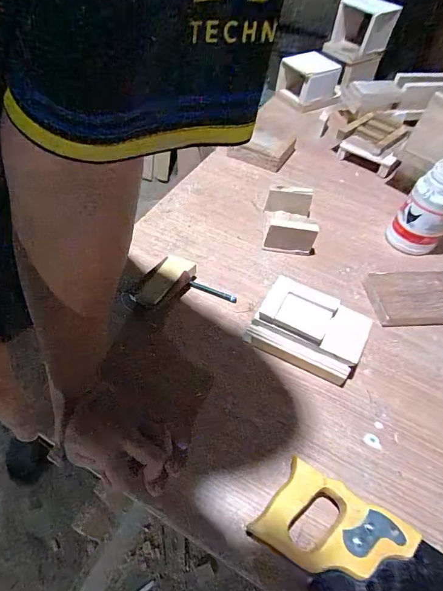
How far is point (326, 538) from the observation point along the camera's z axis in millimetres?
341

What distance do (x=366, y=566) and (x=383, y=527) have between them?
0.04m

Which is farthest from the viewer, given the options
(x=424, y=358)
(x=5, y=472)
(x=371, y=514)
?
(x=5, y=472)

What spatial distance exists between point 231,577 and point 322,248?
2.797ft

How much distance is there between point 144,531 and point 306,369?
787 millimetres

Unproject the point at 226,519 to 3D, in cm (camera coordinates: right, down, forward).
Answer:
(0.4, 23.8, 35.2)

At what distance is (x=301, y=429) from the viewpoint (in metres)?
0.43

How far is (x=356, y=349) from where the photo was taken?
0.47m

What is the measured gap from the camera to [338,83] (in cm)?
95.2

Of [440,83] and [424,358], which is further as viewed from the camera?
[440,83]

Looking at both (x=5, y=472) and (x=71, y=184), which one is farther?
(x=5, y=472)

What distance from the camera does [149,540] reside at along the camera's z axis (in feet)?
2.96

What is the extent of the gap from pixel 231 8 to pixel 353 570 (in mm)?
436

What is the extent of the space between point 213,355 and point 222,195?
36.9 cm

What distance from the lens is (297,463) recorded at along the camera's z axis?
0.38 meters

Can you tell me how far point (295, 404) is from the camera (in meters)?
0.45

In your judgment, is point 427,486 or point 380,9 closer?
point 427,486

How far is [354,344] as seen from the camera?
47.4 centimetres

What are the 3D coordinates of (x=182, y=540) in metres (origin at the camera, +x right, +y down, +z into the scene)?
(-0.109, 0.687, 0.909)

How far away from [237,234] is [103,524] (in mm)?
867

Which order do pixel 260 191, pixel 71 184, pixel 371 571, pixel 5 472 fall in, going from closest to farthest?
pixel 71 184
pixel 371 571
pixel 260 191
pixel 5 472

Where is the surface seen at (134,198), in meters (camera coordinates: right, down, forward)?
(-0.064, -0.067, 0.259)

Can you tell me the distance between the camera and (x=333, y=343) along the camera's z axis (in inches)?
18.40
